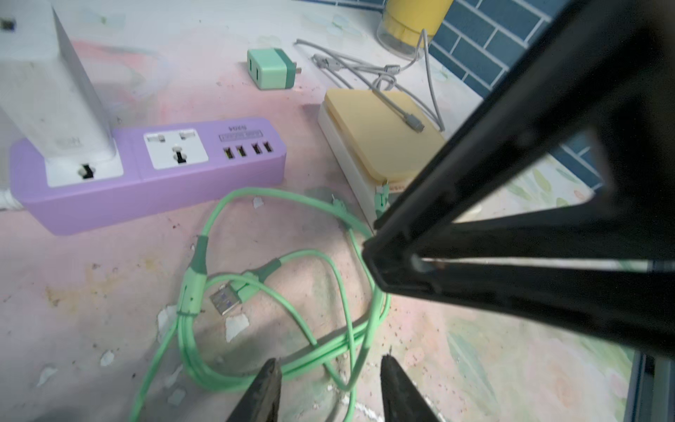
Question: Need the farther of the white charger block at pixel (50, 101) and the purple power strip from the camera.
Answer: Looking at the white charger block at pixel (50, 101) and the purple power strip, the one further back is the purple power strip.

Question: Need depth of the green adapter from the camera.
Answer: The camera sees the green adapter at a depth of 0.269 metres.

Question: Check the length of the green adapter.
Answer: Physically, the green adapter is about 0.061 metres in length.

